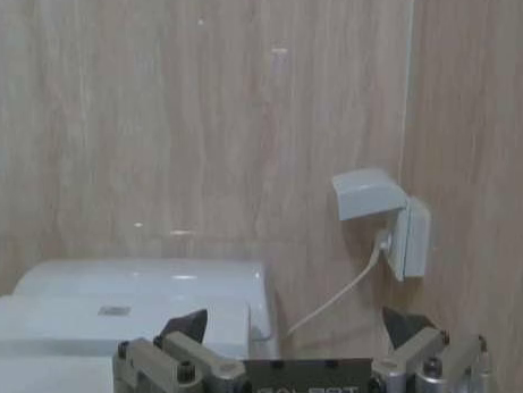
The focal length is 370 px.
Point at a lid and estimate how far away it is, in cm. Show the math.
Location: (18, 326)
Edge pixels: (105, 297), (105, 354)
Span in the image = 354 - 297 = 57 px
Actual span ≈ 7.9 cm
Distance from the camera = focal length · actual span / span in the image = 370 · 7.9 / 57 = 51.3 cm
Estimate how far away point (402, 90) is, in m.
0.718
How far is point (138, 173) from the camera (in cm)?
73.6
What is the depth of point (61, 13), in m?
0.681
